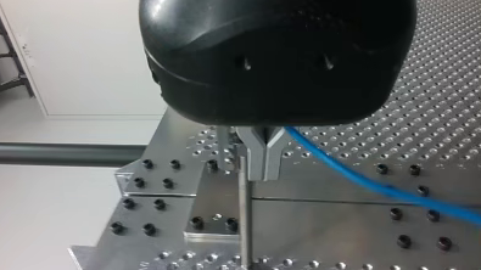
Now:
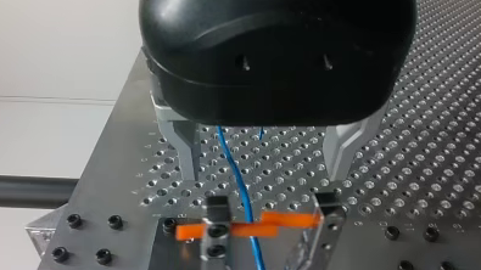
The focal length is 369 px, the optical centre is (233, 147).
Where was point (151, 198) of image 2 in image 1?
[200, 151]
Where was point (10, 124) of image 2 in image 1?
[84, 138]
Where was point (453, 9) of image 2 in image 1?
[474, 4]
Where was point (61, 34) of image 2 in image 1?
[127, 58]
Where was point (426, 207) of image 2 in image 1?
[416, 153]
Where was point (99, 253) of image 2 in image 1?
[165, 180]
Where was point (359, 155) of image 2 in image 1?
[365, 120]
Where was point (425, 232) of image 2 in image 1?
[409, 168]
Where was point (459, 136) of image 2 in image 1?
[456, 104]
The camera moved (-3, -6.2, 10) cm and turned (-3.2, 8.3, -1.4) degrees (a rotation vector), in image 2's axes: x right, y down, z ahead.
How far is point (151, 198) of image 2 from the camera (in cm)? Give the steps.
Same point in image 1: (200, 151)
Lens distortion: small
Corrected for the turn = (200, 151) rotated by (3.2, -8.3, 1.4) degrees = (145, 129)
Parallax in y = 129 - 198 = -69 px
Pixels from centre = 129 - 147 = -18 px
Depth = (focal length * move down - pixels from centre * move ahead) / parallax = (369 * (-6.2) - (-18) * 10) / (-69) = (-2287.8 - (-180)) / (-69) = -2107.8 / (-69) = 30.5 cm
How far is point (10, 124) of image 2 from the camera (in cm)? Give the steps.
Same point in image 1: (84, 138)
Lens distortion: small
Corrected for the turn = (84, 138) rotated by (3.2, -8.3, 1.4) degrees = (17, 111)
Parallax in y = 111 - 124 = -13 px
Pixels from centre = 111 - 147 = -36 px
Depth = (focal length * move down - pixels from centre * move ahead) / parallax = (369 * (-6.2) - (-36) * 10) / (-13) = (-2287.8 - (-360)) / (-13) = -1927.8 / (-13) = 148.3 cm
